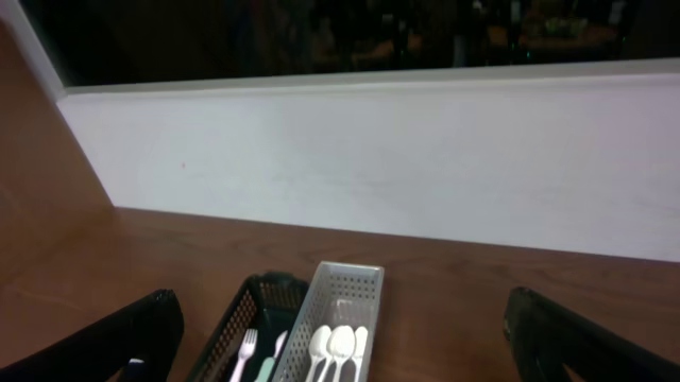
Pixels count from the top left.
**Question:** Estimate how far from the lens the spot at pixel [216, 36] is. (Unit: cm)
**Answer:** about 107.3 centimeters

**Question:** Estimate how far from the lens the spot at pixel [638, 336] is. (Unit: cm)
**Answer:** about 55.5 centimeters

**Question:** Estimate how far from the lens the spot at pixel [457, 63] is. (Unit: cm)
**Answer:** about 96.1 centimeters

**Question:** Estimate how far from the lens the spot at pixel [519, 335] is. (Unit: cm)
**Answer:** about 9.3 centimeters

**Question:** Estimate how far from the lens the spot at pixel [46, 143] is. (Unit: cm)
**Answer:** about 90.9 centimeters

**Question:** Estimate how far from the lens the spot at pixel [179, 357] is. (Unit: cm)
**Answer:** about 62.9 centimeters

